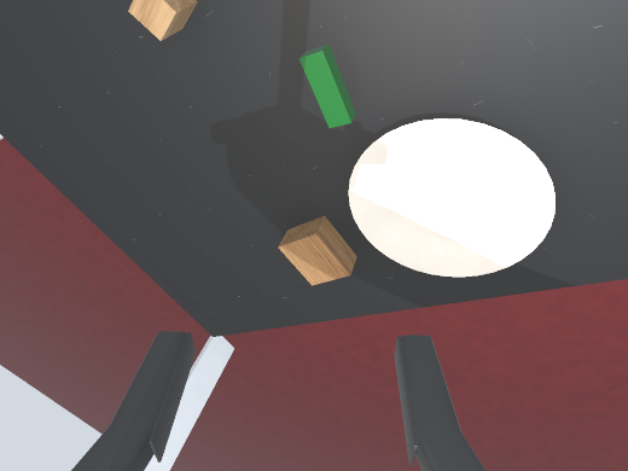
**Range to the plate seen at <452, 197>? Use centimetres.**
37.7

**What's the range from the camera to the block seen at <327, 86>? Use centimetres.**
33.0

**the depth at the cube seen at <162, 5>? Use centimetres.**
31.3

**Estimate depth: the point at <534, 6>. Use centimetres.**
26.1

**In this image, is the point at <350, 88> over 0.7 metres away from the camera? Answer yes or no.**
No

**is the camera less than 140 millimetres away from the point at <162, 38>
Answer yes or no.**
No

